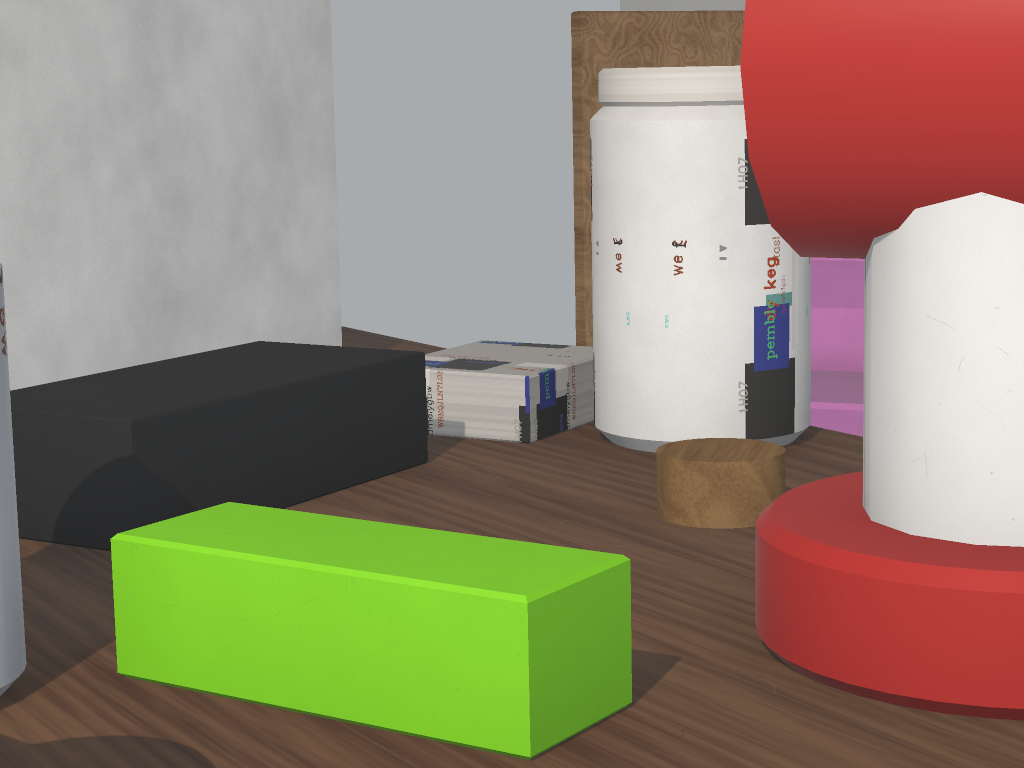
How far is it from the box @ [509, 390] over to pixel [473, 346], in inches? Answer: Approximately 3.5 in.
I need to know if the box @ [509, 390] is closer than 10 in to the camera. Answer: No.
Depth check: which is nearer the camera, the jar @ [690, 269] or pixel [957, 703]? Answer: Pixel [957, 703].
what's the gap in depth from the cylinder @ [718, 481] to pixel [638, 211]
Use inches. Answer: Approximately 4.5 in.
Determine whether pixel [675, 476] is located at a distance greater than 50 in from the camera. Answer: No.
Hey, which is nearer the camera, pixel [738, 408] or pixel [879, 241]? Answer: Pixel [879, 241].
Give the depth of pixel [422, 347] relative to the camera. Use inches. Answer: Approximately 43.0 in.
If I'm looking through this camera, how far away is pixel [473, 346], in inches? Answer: Approximately 35.0 in.
